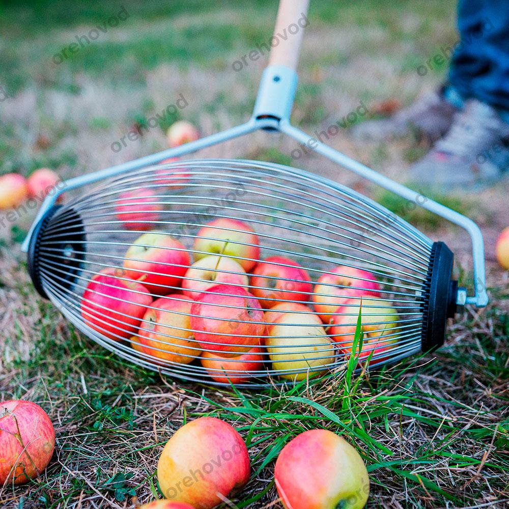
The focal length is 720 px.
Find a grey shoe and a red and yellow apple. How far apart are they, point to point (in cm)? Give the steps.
Grey shoe: at (412, 120), depth ≈ 136.7 cm
Red and yellow apple: at (227, 320), depth ≈ 64.7 cm
Difference in the image plane ≈ 44.9 cm
Depth difference = 136.7 - 64.7 = 72.0 cm
Straight-line distance = √(difference in the image plane² + depth difference²) = √(44.9² + 72.0²) = 84.9 cm
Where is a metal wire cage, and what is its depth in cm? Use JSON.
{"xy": [243, 273], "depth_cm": 74.0}
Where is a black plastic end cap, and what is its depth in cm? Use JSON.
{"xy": [439, 297], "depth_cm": 64.5}
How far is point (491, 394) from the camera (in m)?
0.707
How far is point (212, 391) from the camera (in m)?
0.732
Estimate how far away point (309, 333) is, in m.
0.694
